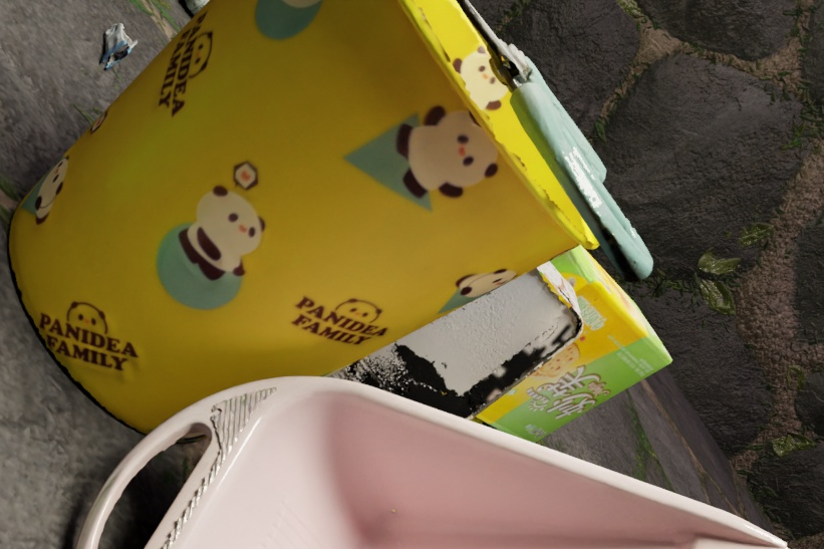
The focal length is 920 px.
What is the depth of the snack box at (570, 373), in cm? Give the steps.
Opposite edges: (473, 417), (643, 314)
Actual size ≈ 17.1 cm
Size in the image = √((643 - 473)² + (417 - 314)²) = 199 px
Distance = focal length · actual size / size in the image = 920 · 17.1 / 199 = 79.1 cm
